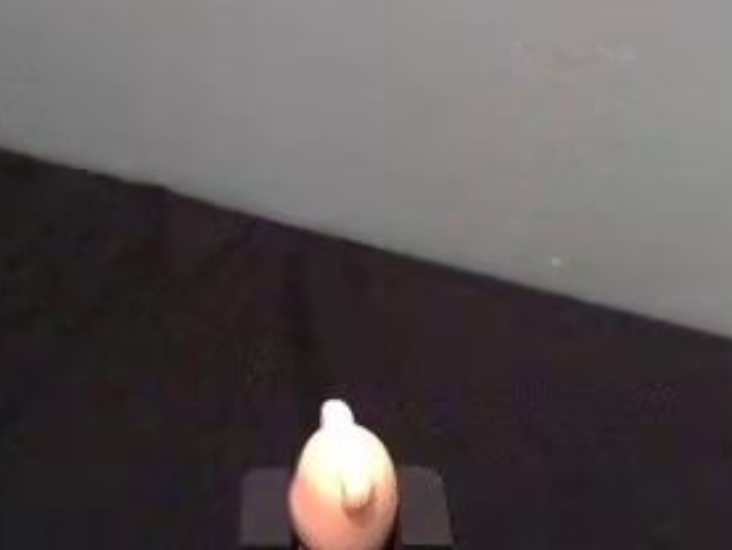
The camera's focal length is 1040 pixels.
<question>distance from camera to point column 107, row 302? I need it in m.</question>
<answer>0.536 metres</answer>
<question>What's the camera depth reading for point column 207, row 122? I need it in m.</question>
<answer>0.576 metres</answer>
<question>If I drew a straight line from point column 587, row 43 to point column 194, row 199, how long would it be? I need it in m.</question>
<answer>0.265 metres</answer>
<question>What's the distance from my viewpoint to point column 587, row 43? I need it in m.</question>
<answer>0.424 metres</answer>
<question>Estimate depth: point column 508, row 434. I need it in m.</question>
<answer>0.436 metres</answer>
